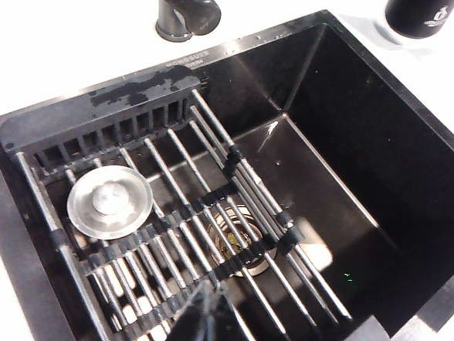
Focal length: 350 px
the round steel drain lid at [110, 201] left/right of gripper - left
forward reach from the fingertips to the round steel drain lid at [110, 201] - 9 inches
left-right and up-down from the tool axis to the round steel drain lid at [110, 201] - left: 6 inches / down: 6 inches
